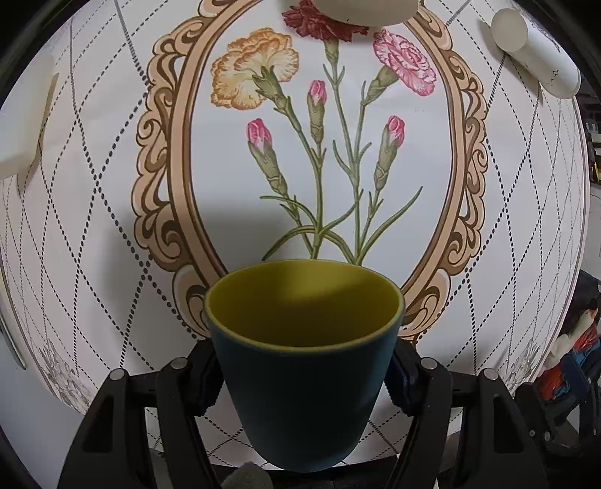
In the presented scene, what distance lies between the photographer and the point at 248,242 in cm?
10.7

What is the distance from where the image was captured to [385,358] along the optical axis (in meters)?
0.065

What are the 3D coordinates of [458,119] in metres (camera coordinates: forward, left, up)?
(0.095, -0.093, 0.081)

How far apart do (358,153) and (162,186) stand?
9.7 cm

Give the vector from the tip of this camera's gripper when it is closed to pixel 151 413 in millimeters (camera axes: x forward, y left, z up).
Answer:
(6, 135, -107)

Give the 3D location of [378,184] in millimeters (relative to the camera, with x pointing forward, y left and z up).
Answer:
(104, -37, 34)

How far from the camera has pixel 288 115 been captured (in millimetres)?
92

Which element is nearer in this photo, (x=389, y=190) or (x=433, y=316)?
(x=389, y=190)

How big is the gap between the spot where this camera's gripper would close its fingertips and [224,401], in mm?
89

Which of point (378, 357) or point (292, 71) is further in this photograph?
point (292, 71)

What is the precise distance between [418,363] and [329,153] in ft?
0.319

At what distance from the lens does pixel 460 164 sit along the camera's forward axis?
10.3cm

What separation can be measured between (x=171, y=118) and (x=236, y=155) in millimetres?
43

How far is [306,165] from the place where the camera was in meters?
0.099

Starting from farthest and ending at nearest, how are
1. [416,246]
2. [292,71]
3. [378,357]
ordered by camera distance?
[416,246] → [292,71] → [378,357]

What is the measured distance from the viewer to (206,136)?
9.1 cm

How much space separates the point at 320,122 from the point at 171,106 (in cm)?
7.6

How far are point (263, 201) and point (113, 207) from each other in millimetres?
88

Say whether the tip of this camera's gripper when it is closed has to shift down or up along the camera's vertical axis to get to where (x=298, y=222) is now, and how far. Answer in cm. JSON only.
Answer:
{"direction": "up", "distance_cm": 5.0}

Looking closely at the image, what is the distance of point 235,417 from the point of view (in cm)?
14.0

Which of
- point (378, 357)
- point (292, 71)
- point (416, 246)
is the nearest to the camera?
point (378, 357)

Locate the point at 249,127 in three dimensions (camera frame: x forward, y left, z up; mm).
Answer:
(92, 24, 58)

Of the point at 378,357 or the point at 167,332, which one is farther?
the point at 167,332

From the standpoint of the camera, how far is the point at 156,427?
0.143 meters

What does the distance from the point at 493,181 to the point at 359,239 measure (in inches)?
4.14

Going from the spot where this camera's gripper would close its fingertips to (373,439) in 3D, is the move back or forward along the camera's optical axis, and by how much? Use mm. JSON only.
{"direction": "forward", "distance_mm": 33}

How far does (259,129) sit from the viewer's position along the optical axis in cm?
9.3
